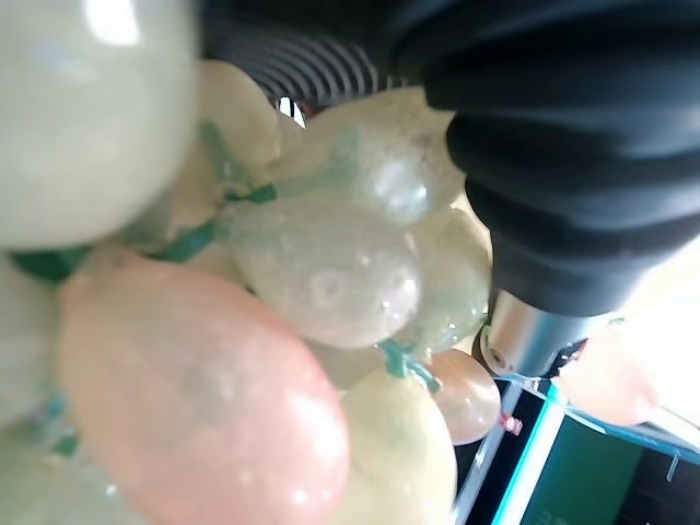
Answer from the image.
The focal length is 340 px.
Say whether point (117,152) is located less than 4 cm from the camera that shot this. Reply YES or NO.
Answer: NO.
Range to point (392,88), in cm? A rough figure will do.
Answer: Around 7 cm.
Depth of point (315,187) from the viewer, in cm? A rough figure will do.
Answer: 8 cm from the camera.
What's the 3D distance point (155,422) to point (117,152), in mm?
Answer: 57 mm or so.
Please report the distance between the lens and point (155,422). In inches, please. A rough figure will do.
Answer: Close to 3 in.
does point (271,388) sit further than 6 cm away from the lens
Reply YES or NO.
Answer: YES.
